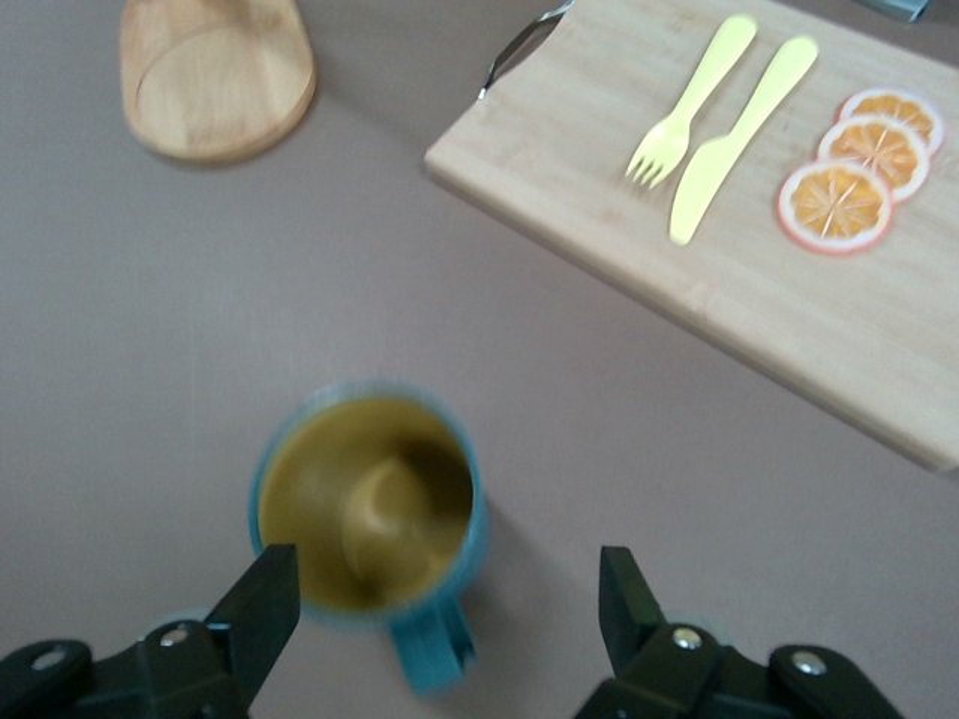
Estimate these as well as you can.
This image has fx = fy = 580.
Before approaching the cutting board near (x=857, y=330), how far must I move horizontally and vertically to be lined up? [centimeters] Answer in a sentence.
Translate 20.1cm to the right and 6.9cm up.
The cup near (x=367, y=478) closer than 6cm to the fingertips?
No.
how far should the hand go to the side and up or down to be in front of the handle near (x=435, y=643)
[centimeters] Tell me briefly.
0.9cm to the left and 4.9cm down in the gripper's frame.
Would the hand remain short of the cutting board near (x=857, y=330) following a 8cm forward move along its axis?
Yes.
